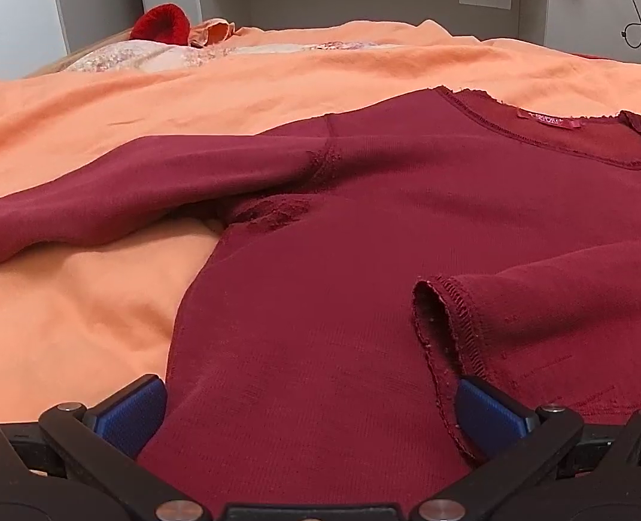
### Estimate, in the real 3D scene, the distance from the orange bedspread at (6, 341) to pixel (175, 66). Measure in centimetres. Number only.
73.8

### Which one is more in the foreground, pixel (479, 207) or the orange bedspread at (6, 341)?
orange bedspread at (6, 341)

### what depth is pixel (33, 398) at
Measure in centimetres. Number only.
13.0

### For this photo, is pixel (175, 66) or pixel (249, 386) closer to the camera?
pixel (249, 386)

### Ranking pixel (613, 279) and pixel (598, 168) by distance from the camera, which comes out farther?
pixel (598, 168)

